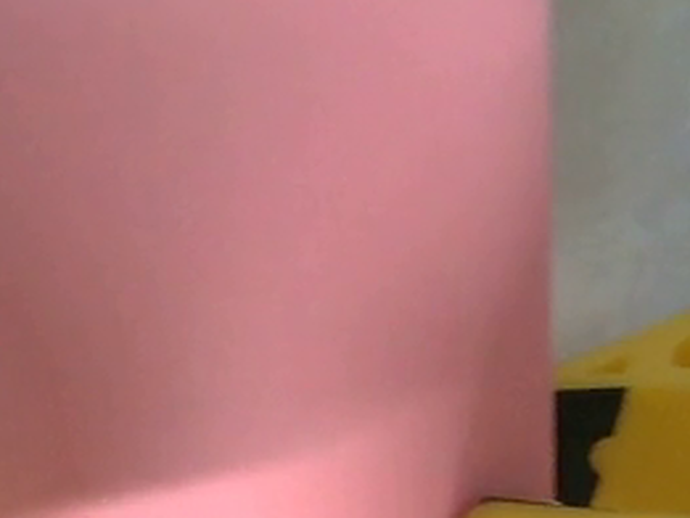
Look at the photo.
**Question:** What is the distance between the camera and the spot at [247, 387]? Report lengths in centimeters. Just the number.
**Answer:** 11.7

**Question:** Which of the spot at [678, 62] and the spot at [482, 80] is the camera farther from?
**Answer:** spot at [678, 62]

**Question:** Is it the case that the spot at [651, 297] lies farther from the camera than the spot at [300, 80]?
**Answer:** yes

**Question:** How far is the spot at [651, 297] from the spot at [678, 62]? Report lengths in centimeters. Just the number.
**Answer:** 4.1

